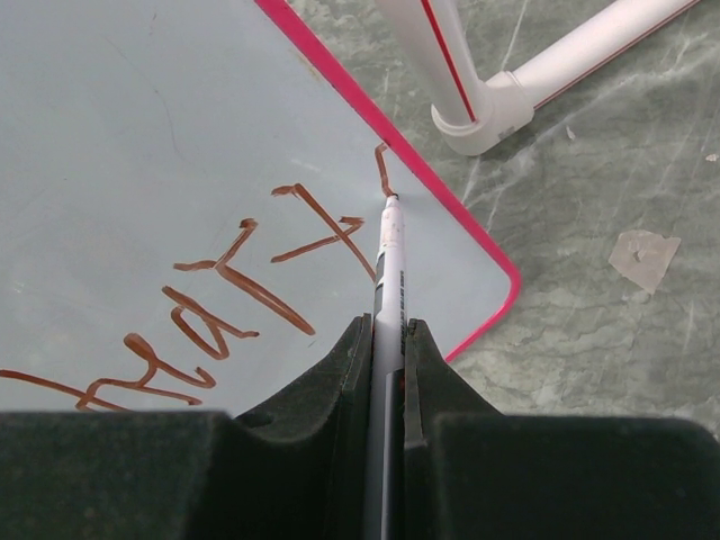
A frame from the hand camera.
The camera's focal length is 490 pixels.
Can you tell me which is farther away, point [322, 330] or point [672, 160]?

Point [672, 160] is deeper.

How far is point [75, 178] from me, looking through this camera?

Looks like 0.141 meters.

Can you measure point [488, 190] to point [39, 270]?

Around 0.228 meters.

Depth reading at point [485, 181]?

Roughly 0.295 meters.

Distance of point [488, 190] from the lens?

Depth: 0.293 meters.

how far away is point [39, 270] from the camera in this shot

Roughly 0.156 meters.

